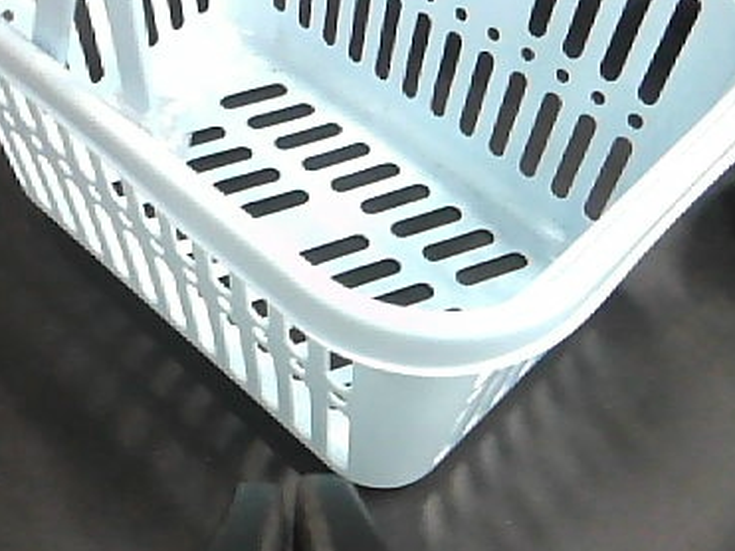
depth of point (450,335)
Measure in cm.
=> 23.1
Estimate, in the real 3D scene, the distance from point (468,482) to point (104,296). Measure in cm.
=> 16.4
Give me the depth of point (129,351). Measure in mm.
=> 384
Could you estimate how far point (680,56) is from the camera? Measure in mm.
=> 344
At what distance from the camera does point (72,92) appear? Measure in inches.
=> 10.3
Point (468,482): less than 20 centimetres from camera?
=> Nope.
